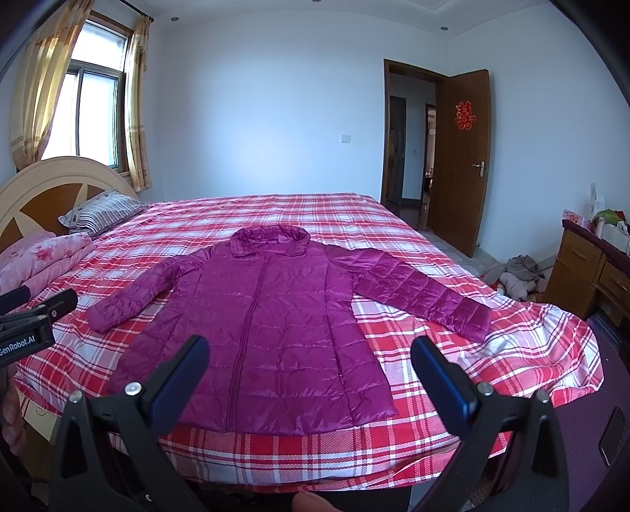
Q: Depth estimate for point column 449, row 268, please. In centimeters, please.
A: ~57.6 cm
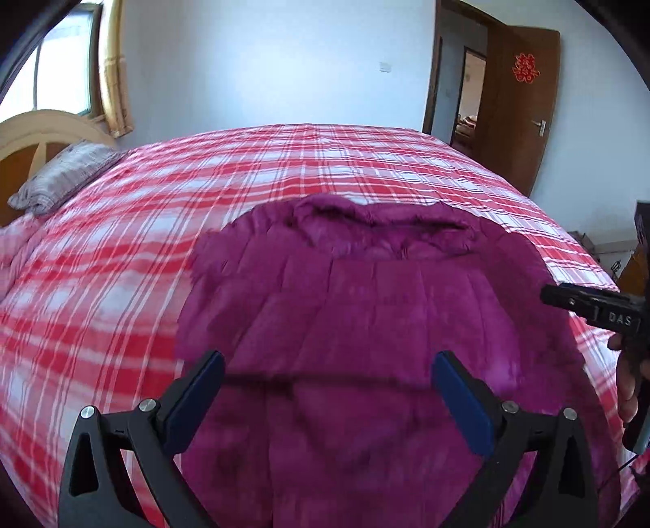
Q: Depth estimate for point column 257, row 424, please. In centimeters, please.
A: ~13.7 cm
